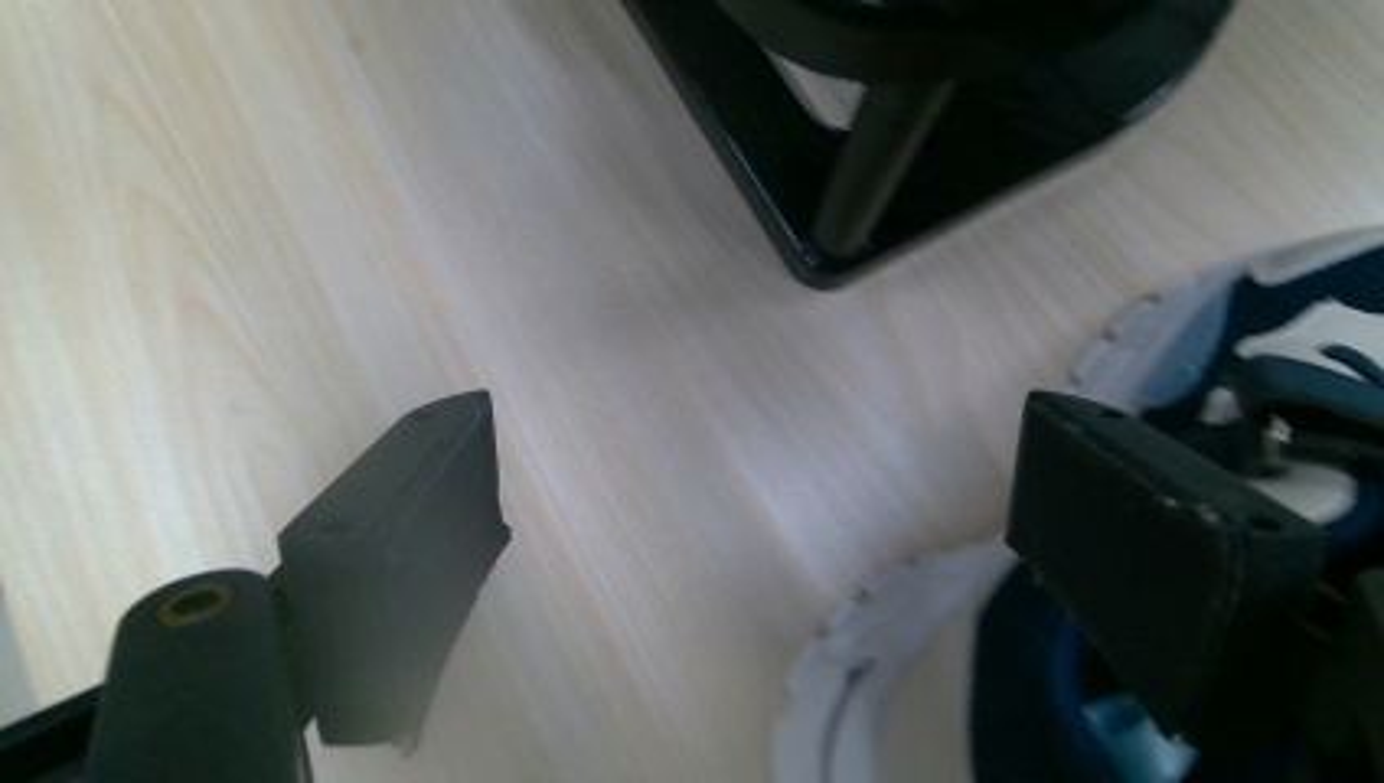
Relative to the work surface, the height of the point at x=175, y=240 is 0.0 centimetres.
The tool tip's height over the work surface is 8.9 centimetres.
